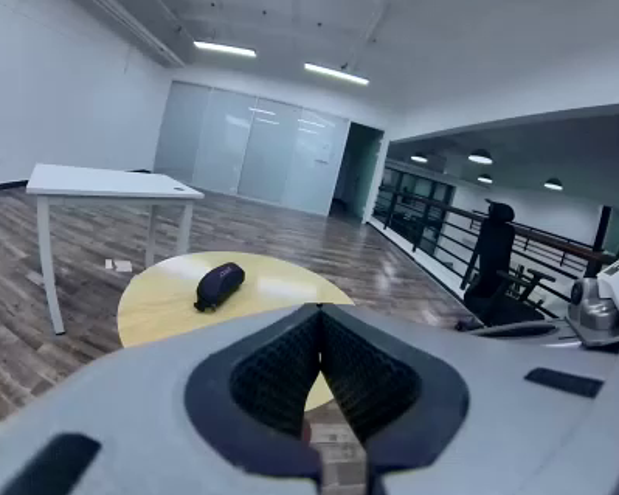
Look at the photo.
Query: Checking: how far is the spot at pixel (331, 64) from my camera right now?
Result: 417 centimetres
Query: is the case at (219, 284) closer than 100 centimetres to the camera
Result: Yes
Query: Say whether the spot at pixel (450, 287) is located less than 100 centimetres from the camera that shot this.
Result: No
